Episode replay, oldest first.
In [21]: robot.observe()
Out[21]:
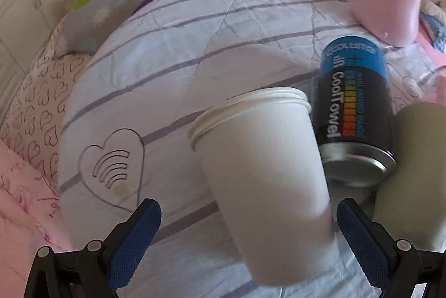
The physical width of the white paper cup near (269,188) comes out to 2.2 in.
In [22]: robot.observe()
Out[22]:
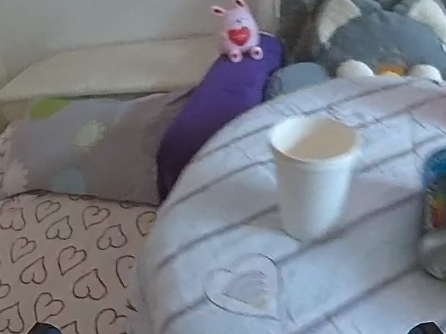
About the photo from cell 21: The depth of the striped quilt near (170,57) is 7.4 in.
